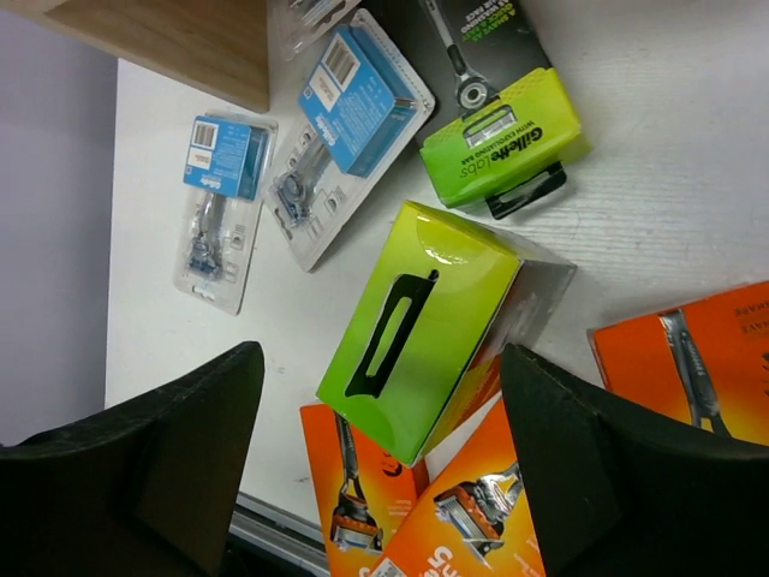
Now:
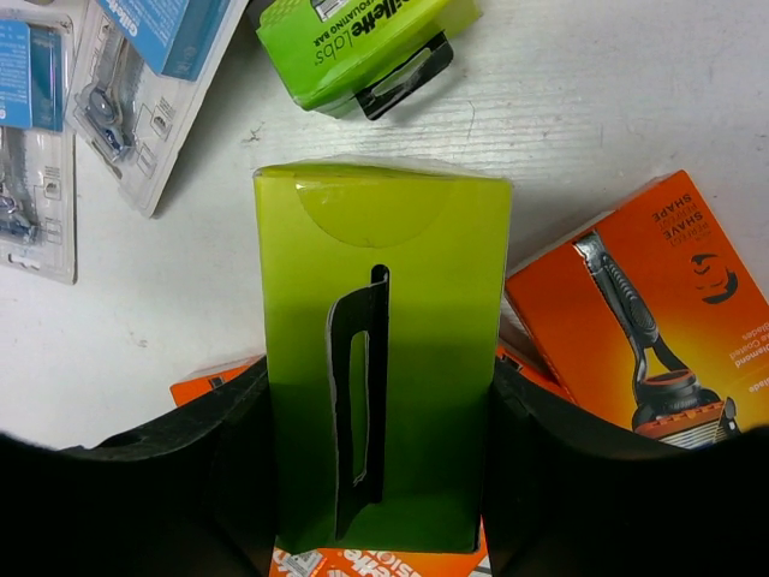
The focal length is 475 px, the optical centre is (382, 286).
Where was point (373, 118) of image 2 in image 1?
[497, 218]
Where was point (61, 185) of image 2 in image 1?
[244, 239]
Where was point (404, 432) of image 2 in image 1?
moved
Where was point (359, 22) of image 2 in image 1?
[497, 151]
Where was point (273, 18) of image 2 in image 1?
[433, 143]
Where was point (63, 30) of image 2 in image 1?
[270, 131]
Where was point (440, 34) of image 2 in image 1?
[557, 162]
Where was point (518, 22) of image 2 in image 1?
[621, 156]
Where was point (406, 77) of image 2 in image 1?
[527, 190]
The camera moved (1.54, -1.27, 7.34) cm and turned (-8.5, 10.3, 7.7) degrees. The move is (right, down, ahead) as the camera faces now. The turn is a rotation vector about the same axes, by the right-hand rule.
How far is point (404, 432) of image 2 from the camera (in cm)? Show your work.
Same point in image 1: it moved, so can't triangulate
Depth by eye ≈ 10.8 cm
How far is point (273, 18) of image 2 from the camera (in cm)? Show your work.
Same point in image 1: (433, 143)
Lens distortion: small
Without the rotation = (433, 143) rotated by (8.5, -10.3, -7.7) degrees = (322, 62)
Shift in x = 322 − 273 = 49 px
Pixels from centre = 322 − 382 = -60 px
Depth = (focal length × move right − pixels from centre × move ahead) ÷ shift = (475 × 1.54 − (-60) × 7.34) ÷ 49 = (731.5 − (-440.4)) ÷ 49 = 1171.9 ÷ 49 = 23.9 cm
